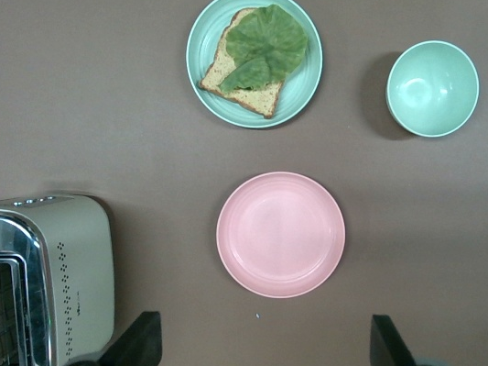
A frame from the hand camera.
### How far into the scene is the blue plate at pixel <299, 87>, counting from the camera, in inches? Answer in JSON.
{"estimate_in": 21.3}

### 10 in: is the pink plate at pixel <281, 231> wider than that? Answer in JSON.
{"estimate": false}

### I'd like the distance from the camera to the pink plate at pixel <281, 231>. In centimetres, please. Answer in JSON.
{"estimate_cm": 57.1}

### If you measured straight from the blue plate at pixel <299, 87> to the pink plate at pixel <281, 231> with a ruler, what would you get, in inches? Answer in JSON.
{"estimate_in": 8.9}

